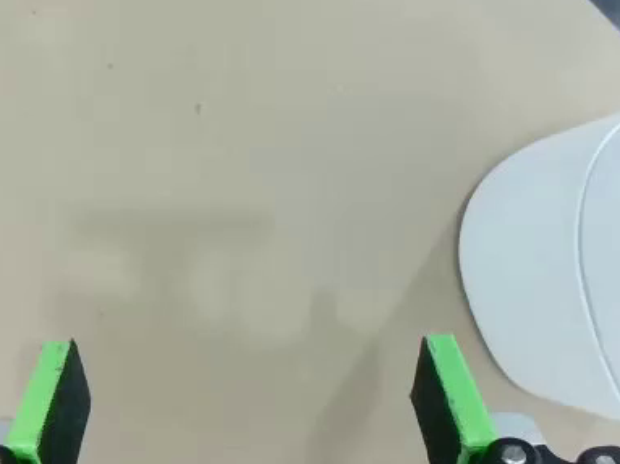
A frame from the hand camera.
Judging by eye, the spot at (72, 193) is 0.232 m from the camera.
Of the two, the spot at (101, 354) and the spot at (619, 404), the one nearest the camera is the spot at (619, 404).
The camera sees the white round bin @ (544, 264) at a depth of 0.209 m.
The camera sees the spot at (593, 117) at a depth of 0.303 m.
In camera coordinates, the spot at (564, 73) has a depth of 0.300 m.
